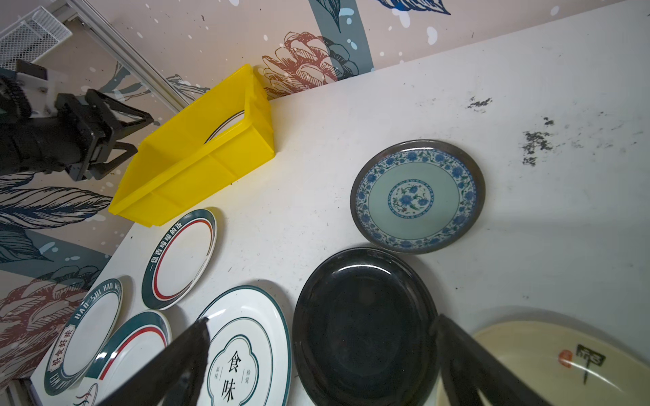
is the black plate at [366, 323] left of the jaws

no

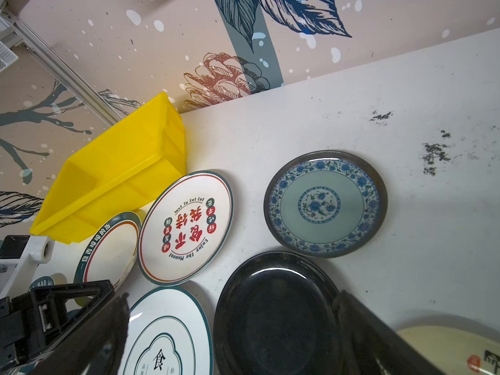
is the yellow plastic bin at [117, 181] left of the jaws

yes

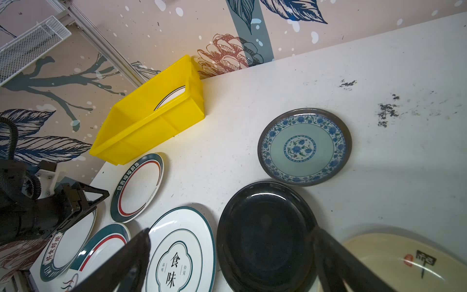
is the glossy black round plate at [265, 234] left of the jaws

no

